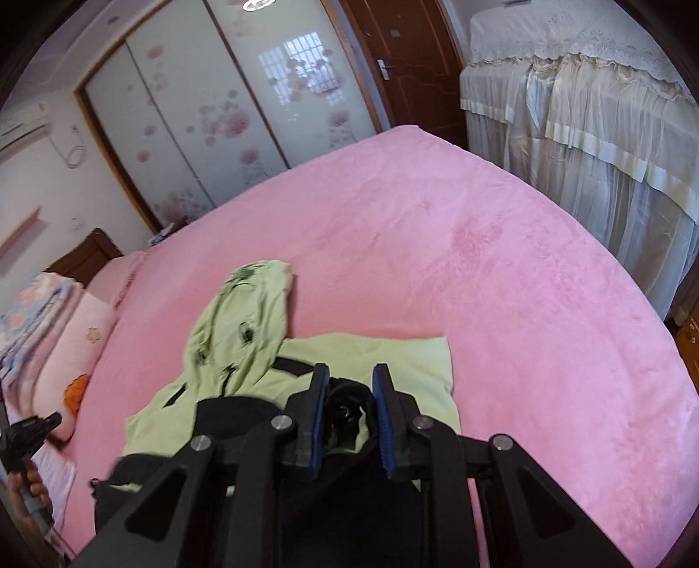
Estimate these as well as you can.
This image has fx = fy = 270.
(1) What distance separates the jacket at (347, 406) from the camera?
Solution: approx. 11.1 cm
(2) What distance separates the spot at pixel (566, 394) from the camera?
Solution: approx. 19.4 cm
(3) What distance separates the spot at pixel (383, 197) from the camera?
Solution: approx. 61.4 cm
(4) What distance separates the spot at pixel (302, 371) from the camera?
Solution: approx. 33.3 cm
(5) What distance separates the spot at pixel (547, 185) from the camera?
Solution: approx. 79.5 cm
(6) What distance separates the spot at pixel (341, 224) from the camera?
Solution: approx. 59.3 cm
